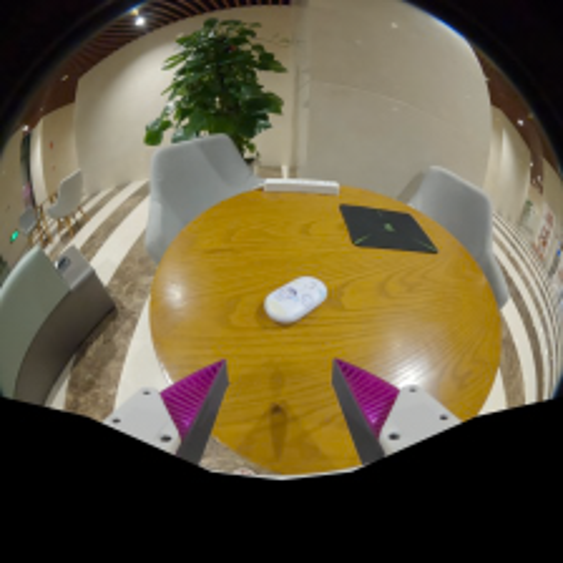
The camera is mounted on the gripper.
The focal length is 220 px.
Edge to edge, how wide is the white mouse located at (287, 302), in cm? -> 5.0 centimeters, roughly.
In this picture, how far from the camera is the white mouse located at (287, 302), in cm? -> 31.4 centimeters.
